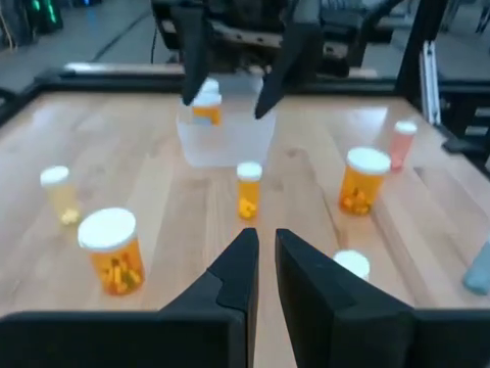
The distance from the camera to the bottle at x=54, y=177 is 32.2 cm.
Along its longest axis, the bottle at x=54, y=177 measures 6.5 cm.
